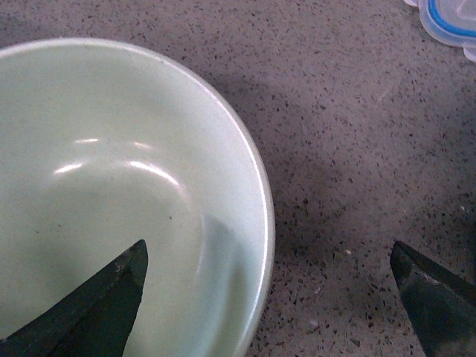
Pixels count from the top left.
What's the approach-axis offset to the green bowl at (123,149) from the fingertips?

1.9 inches

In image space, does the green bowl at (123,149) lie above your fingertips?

yes

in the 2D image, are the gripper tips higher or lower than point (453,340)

higher

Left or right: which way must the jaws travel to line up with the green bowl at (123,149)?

left

